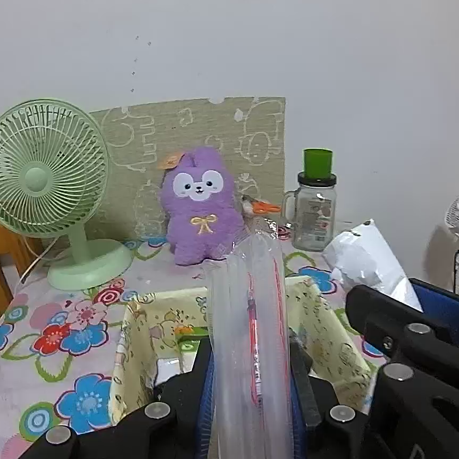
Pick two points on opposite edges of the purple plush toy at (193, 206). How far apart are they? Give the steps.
Real span ≈ 12.6 cm
Edge pixels: (166, 212), (235, 198)
Span in the image = √((235 − 166)² + (212 − 198)²) = 70 px
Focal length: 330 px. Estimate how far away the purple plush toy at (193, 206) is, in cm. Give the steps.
Distance from the camera = focal length × real span / span in the image = 330 × 12.6 / 70 = 59.4 cm
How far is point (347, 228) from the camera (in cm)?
70.7
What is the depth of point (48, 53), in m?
0.46
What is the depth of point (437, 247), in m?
0.84
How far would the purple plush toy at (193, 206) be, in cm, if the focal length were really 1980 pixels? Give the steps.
Distance from the camera = focal length × real span / span in the image = 1980 × 12.6 / 70 = 356.4 cm
